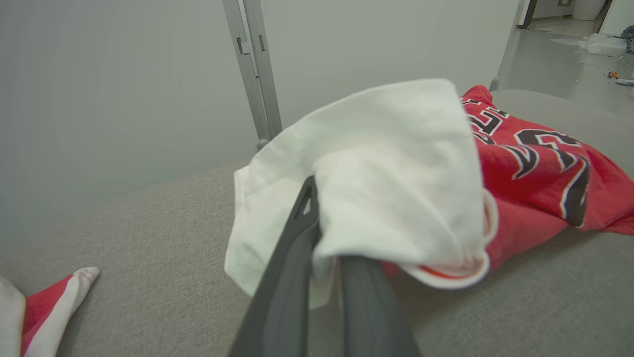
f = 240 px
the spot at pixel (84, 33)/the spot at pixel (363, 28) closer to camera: the spot at pixel (84, 33)
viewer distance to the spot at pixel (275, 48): 0.582 meters
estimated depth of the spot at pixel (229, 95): 0.592 meters
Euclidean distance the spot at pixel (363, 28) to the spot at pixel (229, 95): 0.397 meters
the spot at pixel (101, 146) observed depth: 0.526 meters
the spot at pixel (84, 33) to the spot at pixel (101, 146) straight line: 0.232 meters
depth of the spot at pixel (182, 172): 0.634 meters
